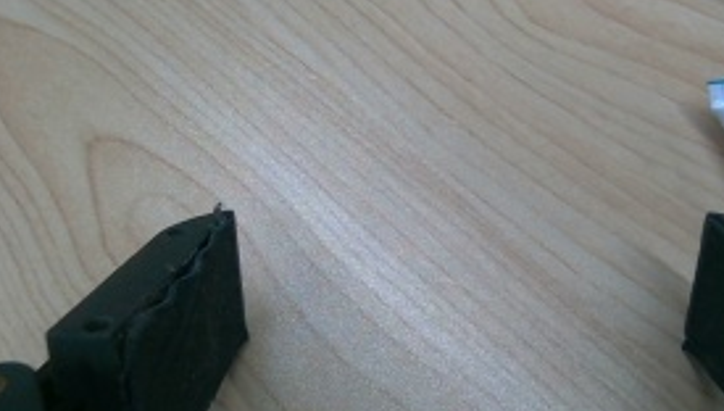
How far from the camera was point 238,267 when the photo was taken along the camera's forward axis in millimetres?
93

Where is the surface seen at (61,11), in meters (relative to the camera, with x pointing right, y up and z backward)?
(-0.074, 0.048, -0.150)

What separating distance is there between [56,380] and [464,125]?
0.286 feet

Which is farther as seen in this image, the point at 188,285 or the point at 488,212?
the point at 488,212

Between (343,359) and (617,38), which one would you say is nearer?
(343,359)

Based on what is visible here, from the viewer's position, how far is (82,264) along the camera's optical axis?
0.114 meters

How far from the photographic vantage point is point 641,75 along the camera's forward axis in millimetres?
124

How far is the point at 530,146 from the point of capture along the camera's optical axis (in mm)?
118

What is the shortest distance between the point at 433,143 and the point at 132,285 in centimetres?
6.9

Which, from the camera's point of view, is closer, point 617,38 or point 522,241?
point 522,241

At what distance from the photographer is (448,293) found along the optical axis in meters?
0.104

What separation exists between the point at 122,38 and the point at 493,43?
89mm

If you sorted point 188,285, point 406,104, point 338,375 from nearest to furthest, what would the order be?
1. point 188,285
2. point 338,375
3. point 406,104

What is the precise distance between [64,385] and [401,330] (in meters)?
0.054

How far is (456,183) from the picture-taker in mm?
115

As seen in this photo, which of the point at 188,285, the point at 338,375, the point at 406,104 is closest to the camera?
the point at 188,285

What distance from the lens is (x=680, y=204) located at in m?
0.108

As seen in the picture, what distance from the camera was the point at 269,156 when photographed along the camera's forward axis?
122 mm

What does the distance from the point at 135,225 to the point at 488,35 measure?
8.8 cm

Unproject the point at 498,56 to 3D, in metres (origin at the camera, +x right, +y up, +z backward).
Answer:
(0.032, 0.035, -0.130)

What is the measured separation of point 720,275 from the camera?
7.7 centimetres

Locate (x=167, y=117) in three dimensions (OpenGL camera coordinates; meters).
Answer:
(-0.042, 0.019, -0.130)

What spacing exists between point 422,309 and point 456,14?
75mm
